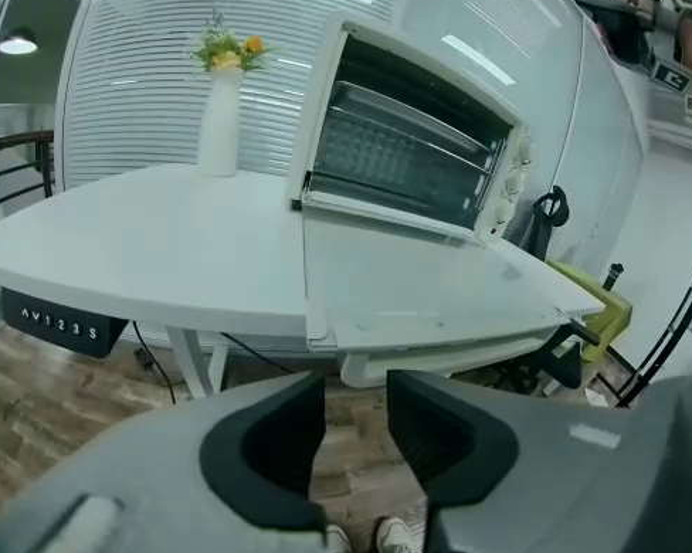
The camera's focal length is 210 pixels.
the point at (370, 216) or the point at (229, 355) in front:
The point at (370, 216)
distant one of the point at (270, 94), the point at (332, 98):
The point at (270, 94)
camera depth of the point at (410, 223):
32.1 cm
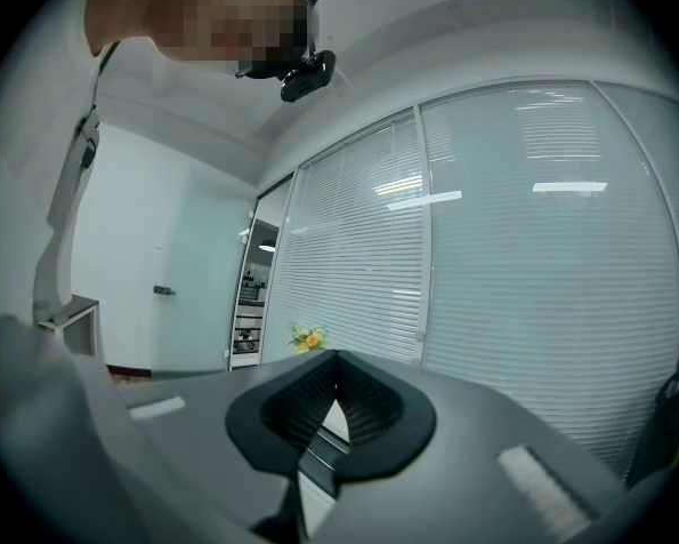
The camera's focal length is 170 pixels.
the point at (223, 149) or the point at (186, 353) in front:
The point at (186, 353)
distant one of the point at (331, 298), the point at (479, 292):
The point at (331, 298)
camera depth of the point at (261, 129):
198.5 cm
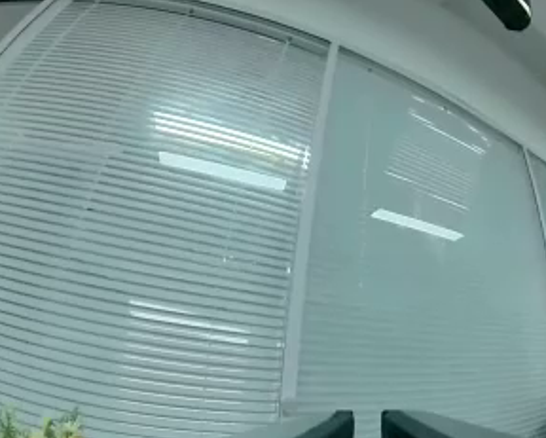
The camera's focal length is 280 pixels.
the point at (205, 260) or the point at (480, 152) in front:
The point at (205, 260)
distant one of the point at (527, 353), the point at (232, 391):
The point at (527, 353)
camera depth of the point at (476, 387):
57.3 cm
